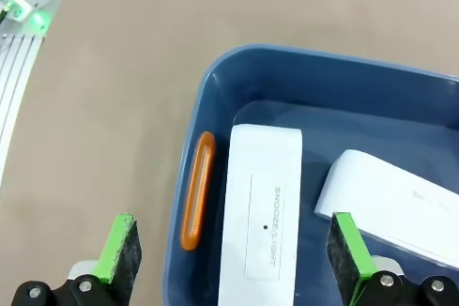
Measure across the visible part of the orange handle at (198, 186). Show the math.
Physical size ≈ 8.2 cm
Endpoints: (187, 250), (208, 132)
Apparent size = √((208 − 187)² + (250 − 132)²) = 120 px
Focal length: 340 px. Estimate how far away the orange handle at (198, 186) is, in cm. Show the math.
Depth = focal length × physical size ÷ apparent size = 340 × 8.2 ÷ 120 = 23.2 cm
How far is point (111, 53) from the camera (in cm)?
33.8
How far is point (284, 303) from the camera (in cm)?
19.1
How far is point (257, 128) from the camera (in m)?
0.223
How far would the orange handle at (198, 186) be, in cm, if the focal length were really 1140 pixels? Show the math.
Depth = focal length × physical size ÷ apparent size = 1140 × 8.2 ÷ 120 = 77.9 cm
